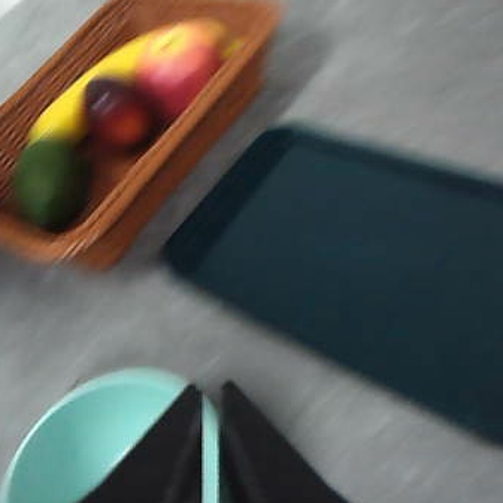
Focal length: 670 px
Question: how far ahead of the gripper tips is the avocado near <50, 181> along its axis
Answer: 38.9 cm

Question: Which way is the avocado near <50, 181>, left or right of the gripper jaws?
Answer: left

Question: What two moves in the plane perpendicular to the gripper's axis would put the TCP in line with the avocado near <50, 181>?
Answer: left: 11.9 cm, then down: 6.8 cm

